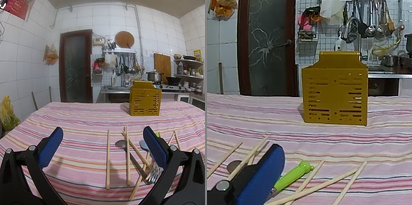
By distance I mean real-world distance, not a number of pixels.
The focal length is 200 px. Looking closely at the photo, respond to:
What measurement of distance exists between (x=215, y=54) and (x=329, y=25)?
122.9cm

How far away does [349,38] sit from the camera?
1.564m

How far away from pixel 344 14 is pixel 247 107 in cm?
129.6

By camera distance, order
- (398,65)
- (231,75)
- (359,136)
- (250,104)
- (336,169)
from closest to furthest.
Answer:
(336,169)
(359,136)
(250,104)
(398,65)
(231,75)

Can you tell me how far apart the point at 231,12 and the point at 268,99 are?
5.166 ft

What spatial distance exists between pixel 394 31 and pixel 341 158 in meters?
1.551

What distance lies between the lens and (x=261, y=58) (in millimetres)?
1890

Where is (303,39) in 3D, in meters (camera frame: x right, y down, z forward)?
(-0.062, -0.525, 1.602)

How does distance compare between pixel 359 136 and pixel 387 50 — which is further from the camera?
pixel 387 50

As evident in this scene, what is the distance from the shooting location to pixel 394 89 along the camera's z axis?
1195mm

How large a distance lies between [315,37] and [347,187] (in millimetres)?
1570

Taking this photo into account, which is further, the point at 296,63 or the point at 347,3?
the point at 296,63

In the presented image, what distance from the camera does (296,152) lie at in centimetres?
34.5

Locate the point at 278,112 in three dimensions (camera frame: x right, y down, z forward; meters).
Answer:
(-0.088, 0.027, 0.546)

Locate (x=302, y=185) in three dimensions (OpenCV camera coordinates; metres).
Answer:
(-0.015, 0.112, 0.253)

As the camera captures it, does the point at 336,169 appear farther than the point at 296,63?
No

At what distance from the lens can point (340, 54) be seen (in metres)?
0.488

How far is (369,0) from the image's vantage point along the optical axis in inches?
58.15

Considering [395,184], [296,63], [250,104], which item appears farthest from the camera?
[296,63]

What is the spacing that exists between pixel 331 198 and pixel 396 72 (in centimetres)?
113.7

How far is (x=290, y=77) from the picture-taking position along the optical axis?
1.872 metres

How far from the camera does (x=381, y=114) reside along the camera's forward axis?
1.572ft

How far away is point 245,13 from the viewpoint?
5.853 ft
